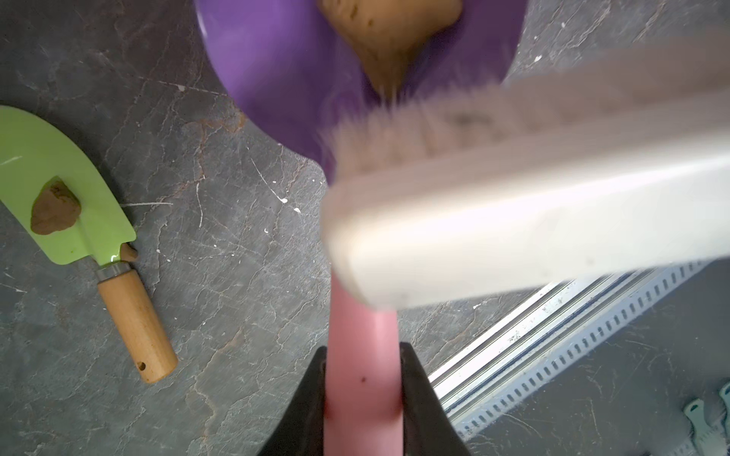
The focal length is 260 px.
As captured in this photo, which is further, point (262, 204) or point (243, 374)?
point (243, 374)

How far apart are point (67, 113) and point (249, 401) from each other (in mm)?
265

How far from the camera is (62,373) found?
0.22 meters

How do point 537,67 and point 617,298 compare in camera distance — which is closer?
point 537,67

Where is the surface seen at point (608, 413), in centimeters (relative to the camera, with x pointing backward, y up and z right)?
(-36.2, -26.0, 34.6)

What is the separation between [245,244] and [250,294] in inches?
1.72

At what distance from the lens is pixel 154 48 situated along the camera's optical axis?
158 millimetres

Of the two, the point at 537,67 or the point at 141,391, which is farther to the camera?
the point at 141,391

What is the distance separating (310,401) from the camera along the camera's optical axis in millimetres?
70

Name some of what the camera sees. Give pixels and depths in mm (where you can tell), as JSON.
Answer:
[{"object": "floor", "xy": [237, 296], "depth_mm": 219}, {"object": "brush", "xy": [514, 221]}, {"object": "green trowel", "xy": [102, 221], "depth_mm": 178}, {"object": "purple trowel", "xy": [275, 78]}]

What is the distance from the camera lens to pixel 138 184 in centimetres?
18.1

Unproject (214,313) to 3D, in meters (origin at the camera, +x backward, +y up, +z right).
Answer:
(-0.221, -0.077, -0.130)

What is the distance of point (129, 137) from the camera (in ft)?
0.56

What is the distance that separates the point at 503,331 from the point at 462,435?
0.501ft

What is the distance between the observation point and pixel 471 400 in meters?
0.31

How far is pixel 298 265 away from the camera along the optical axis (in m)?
0.22

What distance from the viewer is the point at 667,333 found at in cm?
32.5

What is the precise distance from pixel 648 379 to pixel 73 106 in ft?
2.18
